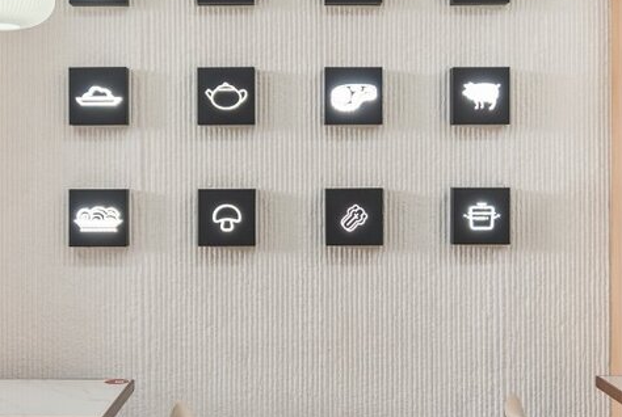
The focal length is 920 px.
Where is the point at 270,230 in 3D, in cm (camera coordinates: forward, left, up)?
(361, 16, -8)

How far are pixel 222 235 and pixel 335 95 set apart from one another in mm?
697

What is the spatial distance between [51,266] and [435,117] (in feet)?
5.28

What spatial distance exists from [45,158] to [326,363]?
1.36 metres

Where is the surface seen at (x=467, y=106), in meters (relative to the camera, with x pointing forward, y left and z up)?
(3.58, -0.61, 0.39)

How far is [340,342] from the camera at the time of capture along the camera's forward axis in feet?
11.9

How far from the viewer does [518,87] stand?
3.63 m

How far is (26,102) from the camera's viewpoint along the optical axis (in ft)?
11.8

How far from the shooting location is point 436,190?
362 centimetres

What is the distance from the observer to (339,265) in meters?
3.61

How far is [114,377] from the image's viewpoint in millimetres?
3599

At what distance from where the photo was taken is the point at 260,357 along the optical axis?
11.8 ft

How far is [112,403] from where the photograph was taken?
10.0 feet

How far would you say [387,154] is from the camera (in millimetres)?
3615

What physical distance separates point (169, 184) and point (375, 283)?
896 millimetres

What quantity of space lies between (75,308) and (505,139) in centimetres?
181

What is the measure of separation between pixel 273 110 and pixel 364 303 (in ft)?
2.74

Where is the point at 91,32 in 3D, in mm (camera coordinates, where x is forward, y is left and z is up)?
(3598, 857, 688)
